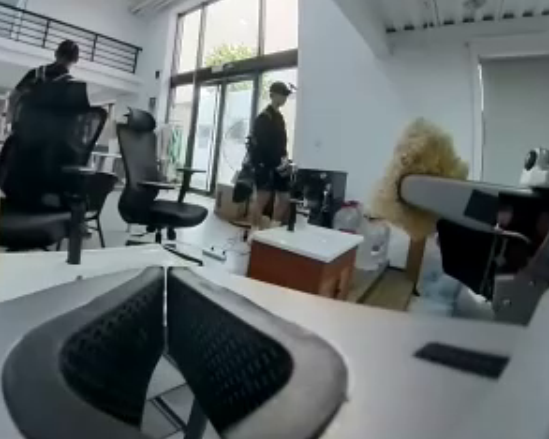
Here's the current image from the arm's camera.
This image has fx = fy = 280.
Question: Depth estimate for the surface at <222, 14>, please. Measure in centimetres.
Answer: 482.4 cm

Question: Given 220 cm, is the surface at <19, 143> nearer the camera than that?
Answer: Yes

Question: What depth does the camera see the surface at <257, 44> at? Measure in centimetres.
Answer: 450.0 cm

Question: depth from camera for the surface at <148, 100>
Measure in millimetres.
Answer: 5693 mm

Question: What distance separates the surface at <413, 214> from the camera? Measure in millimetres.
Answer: 250 mm

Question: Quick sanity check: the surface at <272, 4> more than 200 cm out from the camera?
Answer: Yes

